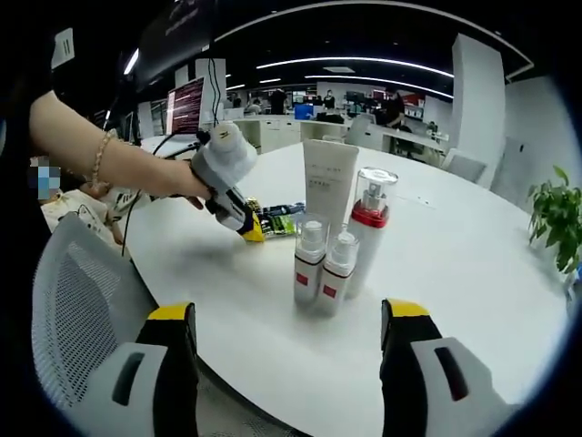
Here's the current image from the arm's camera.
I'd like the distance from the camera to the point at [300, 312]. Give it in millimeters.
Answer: 227
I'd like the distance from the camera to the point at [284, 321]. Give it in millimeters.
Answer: 216
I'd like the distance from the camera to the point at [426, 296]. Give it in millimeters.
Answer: 223
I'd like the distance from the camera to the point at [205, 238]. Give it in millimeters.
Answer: 356
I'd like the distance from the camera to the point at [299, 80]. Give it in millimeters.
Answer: 4701
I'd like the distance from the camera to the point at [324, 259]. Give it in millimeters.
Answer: 195
